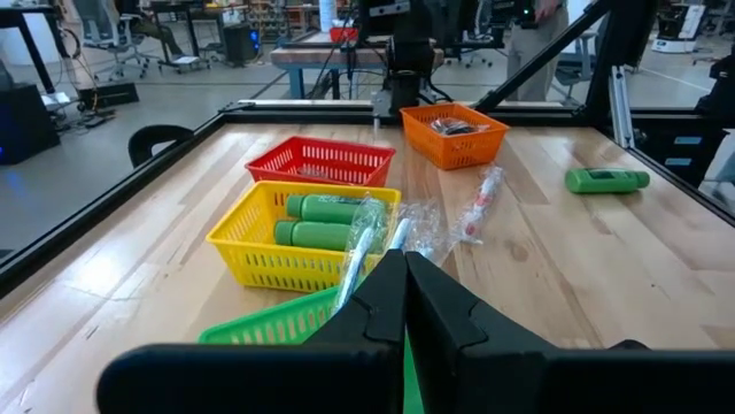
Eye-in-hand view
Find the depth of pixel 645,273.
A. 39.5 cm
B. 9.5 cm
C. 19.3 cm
A

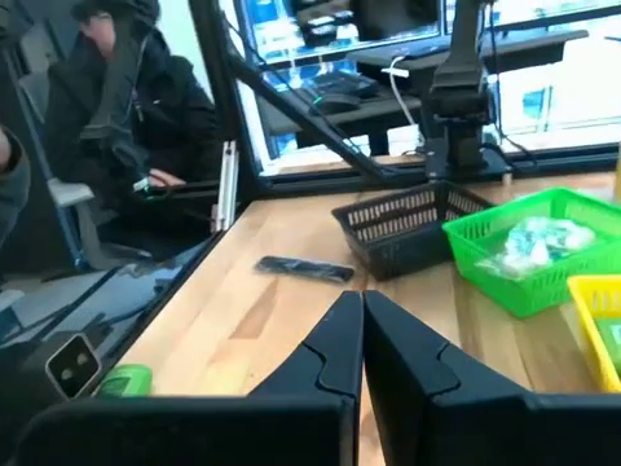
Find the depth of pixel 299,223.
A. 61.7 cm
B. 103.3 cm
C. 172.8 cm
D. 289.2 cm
A

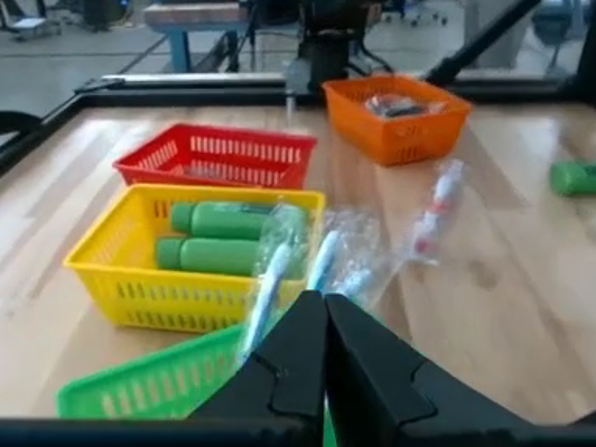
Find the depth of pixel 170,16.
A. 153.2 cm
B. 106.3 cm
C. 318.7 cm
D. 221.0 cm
D

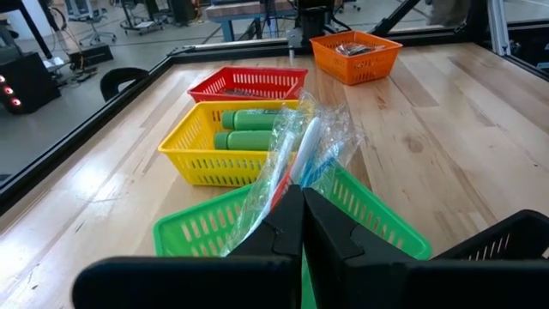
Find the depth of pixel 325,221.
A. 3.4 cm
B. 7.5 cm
B

